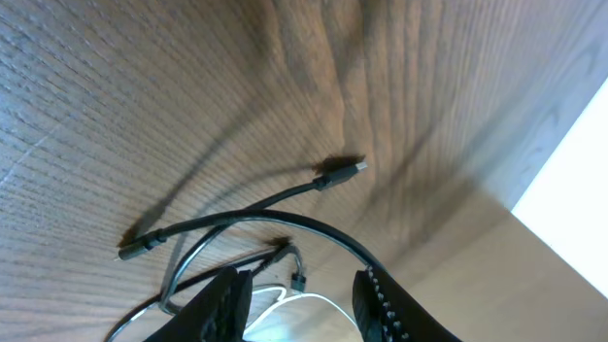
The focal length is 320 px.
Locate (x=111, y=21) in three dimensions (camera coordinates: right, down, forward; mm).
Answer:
(-53, -41, 86)

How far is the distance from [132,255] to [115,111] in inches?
3.21

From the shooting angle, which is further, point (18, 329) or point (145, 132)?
point (18, 329)

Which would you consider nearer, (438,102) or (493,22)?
(493,22)

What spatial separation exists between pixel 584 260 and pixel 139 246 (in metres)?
1.065

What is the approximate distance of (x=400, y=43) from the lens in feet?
0.501

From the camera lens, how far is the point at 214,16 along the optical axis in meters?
0.099

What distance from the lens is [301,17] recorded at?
0.377 feet

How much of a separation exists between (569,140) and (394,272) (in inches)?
16.40

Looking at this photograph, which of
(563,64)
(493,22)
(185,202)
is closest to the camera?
(185,202)

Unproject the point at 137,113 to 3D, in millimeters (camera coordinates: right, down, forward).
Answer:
(-58, -20, 109)

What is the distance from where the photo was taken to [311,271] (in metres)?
0.341

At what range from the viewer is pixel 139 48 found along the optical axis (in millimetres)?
94

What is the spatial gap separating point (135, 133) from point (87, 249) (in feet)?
0.225

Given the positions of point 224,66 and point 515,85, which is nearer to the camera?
point 224,66

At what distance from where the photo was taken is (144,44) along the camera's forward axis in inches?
3.70

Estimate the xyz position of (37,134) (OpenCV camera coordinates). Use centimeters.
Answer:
(-8.2, -1.1, 9.7)

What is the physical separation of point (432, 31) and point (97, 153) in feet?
0.525

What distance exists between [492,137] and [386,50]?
0.810 ft

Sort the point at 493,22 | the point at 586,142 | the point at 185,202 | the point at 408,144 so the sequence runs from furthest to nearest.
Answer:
the point at 586,142, the point at 408,144, the point at 493,22, the point at 185,202

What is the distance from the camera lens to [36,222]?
0.118m

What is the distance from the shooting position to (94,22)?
0.275ft

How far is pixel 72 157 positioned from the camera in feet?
0.353
